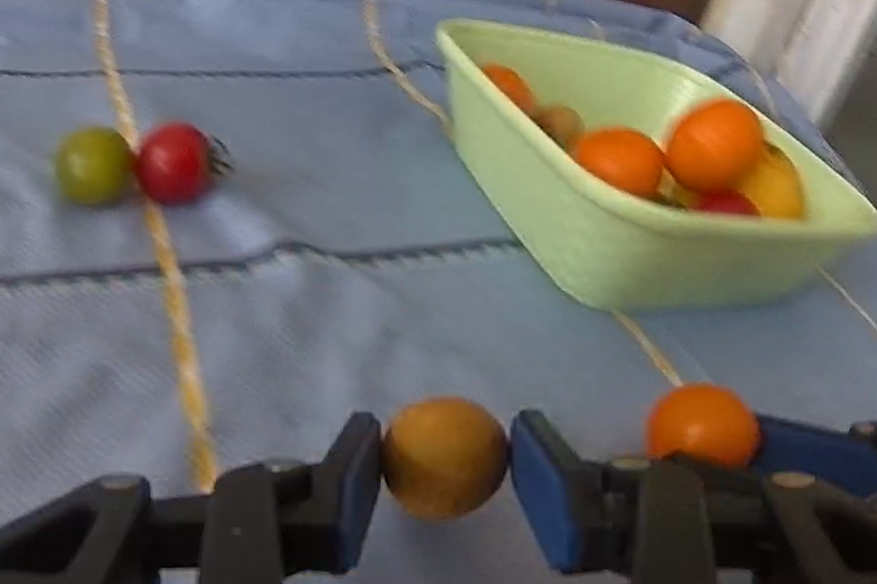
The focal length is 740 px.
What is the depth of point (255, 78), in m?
0.362
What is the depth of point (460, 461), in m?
0.143
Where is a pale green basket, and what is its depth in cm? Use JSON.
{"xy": [618, 250], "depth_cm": 24.3}
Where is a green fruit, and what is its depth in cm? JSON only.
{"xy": [93, 164], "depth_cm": 22.0}
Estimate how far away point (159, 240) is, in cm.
22.9
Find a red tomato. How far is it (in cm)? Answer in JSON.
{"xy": [176, 164], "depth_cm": 23.4}
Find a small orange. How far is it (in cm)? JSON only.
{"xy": [718, 142], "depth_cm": 25.6}
